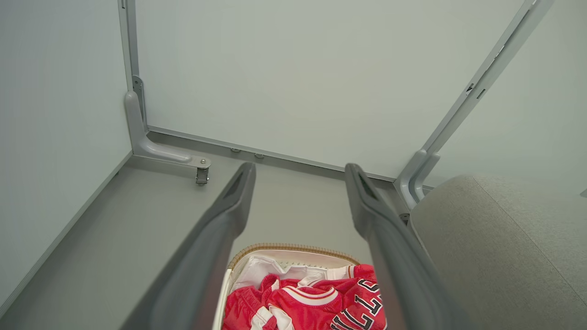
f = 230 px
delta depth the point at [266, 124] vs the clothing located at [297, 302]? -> The point at [266, 124] is more remote from the camera than the clothing located at [297, 302] by 0.310 m.
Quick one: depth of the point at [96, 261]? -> Seen from the camera, the point at [96, 261] lies at a depth of 0.460 m.
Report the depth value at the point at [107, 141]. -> The point at [107, 141] lies at roughly 0.498 m from the camera.
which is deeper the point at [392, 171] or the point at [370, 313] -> Of the pair the point at [392, 171] and the point at [370, 313], the one farther out is the point at [392, 171].
